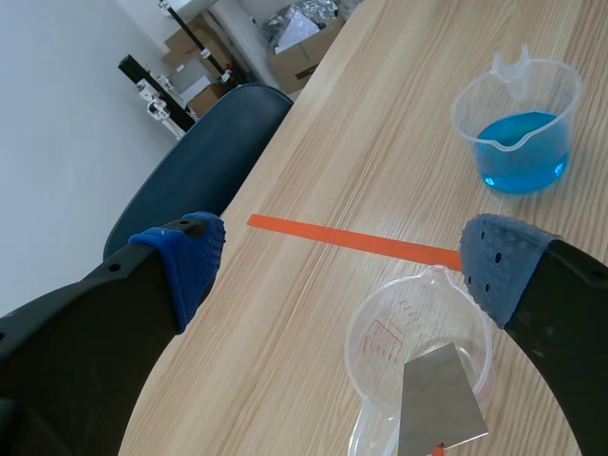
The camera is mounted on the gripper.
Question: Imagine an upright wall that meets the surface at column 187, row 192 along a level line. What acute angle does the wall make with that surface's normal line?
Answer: 61°

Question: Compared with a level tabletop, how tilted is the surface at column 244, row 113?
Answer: 54°

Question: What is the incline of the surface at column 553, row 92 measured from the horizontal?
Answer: 86°

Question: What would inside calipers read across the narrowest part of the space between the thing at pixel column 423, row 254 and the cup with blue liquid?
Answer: 0.065 m

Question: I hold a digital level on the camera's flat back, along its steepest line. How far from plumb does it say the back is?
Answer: 42°

